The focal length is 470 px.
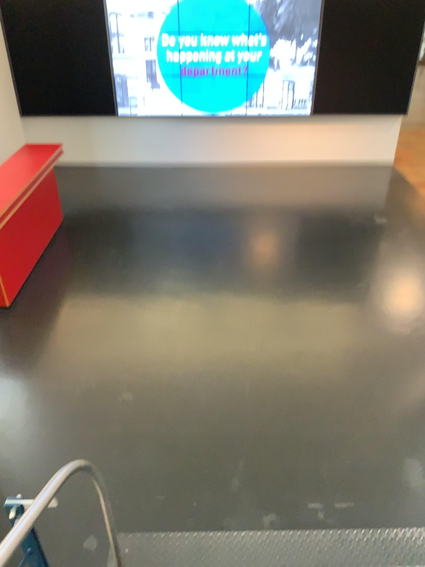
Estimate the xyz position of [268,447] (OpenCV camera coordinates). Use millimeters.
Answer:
(389, 1176, 3258)

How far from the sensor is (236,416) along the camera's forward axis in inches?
138

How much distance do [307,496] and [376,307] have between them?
90.3 inches

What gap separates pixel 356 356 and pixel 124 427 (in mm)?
2029

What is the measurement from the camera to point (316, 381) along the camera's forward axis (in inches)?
150

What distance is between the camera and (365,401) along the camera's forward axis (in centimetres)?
362

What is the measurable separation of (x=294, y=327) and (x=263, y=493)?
5.80 feet

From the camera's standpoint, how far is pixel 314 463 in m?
3.15

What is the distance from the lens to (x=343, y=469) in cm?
311

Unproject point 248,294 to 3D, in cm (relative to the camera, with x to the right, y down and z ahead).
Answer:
(38, 18, 492)

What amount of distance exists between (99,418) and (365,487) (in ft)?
6.18

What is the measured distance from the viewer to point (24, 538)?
61.1 inches

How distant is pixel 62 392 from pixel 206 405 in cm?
113

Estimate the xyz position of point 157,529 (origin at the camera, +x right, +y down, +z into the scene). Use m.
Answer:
(-0.30, 1.41, 2.63)

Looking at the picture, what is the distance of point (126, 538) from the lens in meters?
2.54

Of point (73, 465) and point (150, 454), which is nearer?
point (73, 465)

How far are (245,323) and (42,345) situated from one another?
1856 millimetres

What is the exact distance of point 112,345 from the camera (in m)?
4.17

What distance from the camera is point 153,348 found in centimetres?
415
